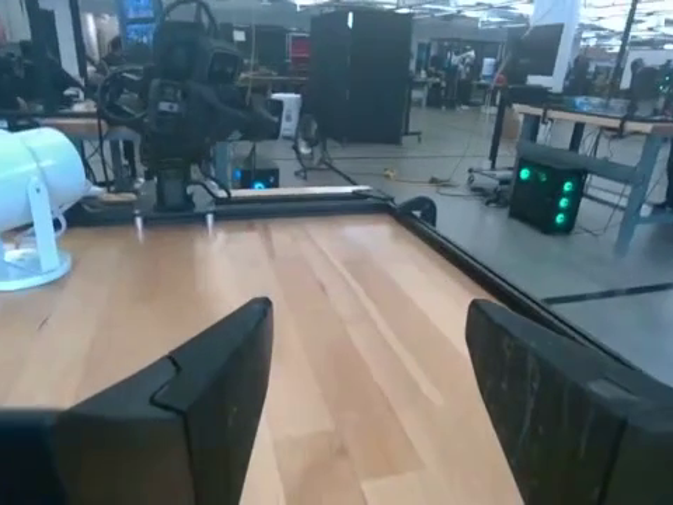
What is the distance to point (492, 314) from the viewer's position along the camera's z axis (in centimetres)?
9.3

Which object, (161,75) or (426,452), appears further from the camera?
(161,75)

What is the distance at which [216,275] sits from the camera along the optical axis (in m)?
0.560

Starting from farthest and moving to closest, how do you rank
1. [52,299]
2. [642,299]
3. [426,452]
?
[642,299] → [52,299] → [426,452]

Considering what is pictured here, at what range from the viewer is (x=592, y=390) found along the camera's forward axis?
0.064 meters

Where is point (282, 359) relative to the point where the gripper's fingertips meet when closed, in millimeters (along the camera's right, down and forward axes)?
(-58, 78, 298)

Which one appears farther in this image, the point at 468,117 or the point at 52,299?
the point at 468,117

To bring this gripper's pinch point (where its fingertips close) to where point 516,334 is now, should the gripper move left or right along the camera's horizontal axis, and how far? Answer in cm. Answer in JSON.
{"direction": "right", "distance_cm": 2.4}

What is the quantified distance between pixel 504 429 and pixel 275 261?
53.7cm

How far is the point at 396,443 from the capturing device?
319mm

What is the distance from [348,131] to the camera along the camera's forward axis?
4264 millimetres

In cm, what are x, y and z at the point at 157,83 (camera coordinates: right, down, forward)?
(-21.3, -20.1, 53.3)

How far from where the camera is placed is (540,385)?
75mm

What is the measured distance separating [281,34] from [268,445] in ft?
14.061

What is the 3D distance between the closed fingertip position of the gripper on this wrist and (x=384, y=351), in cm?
33.0

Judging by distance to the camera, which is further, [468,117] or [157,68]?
[468,117]

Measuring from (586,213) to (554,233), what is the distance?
2.116ft

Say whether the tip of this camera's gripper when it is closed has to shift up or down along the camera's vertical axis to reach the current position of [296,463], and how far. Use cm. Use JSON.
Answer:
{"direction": "down", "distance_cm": 12.0}

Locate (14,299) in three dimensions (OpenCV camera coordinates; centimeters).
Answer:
(-34.5, 5.0, 47.6)

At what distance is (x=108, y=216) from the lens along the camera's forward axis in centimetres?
69.0

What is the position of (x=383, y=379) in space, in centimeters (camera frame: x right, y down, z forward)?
(4.0, 10.9, 38.9)

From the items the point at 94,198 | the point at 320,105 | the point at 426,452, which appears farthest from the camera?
the point at 320,105

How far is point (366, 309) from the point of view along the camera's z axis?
50.3 cm

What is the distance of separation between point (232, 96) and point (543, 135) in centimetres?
372.0

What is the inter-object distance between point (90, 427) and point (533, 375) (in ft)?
0.219

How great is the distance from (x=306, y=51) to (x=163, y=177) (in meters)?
3.773

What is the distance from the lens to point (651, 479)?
0.175 feet
